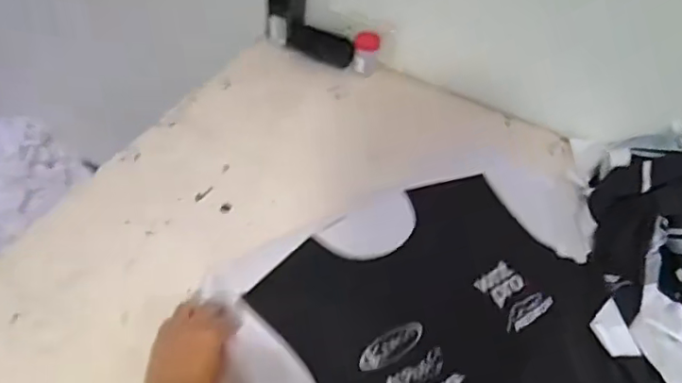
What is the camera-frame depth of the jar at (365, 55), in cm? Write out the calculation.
Edge pixels: (367, 30), (366, 75)
True size parallel to the image plane ≈ 8.0 cm
Size in pixels = √((367 − 366)² + (75 − 30)²) = 45 px
Focal length ≈ 550 px
Depth = focal length × true size / size in pixels = 550 × 8.0 / 45 = 97.8 cm
